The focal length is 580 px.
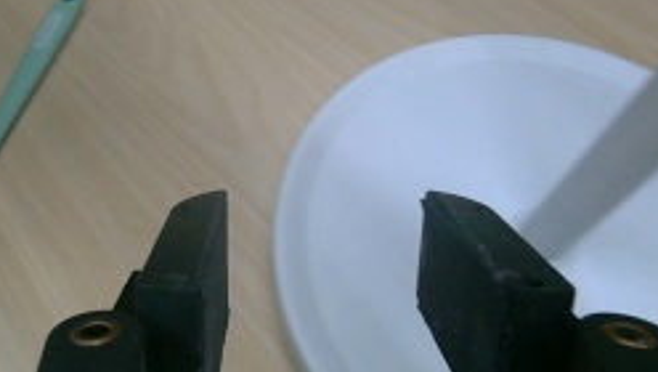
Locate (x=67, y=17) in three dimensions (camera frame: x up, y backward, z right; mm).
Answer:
(86, -283, -133)

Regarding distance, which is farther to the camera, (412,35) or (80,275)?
(412,35)

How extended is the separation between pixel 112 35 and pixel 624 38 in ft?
0.842

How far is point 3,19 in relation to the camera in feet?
0.946

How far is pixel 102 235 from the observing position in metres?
0.231

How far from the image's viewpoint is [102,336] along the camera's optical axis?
0.219 feet

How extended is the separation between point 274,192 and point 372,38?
100 mm

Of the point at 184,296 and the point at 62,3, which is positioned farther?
the point at 62,3

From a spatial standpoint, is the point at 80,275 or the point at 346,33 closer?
the point at 80,275

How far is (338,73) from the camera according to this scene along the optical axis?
281 mm

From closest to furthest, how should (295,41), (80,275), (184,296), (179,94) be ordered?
(184,296) < (80,275) < (179,94) < (295,41)

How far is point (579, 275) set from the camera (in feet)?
0.737

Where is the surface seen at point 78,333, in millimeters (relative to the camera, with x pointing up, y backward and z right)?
(-18, -66, -30)

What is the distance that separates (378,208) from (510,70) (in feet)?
0.313

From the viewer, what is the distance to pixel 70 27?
28.3cm

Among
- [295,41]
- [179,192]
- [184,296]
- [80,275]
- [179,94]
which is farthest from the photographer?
[295,41]

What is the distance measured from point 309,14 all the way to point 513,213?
0.474ft

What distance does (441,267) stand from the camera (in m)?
0.093

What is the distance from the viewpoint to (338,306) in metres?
0.212

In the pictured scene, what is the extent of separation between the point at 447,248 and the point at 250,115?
0.188 meters

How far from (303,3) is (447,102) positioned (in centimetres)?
9.6

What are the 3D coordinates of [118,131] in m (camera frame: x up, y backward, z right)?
(0.025, -0.257, -0.097)

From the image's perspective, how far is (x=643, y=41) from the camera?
301 millimetres
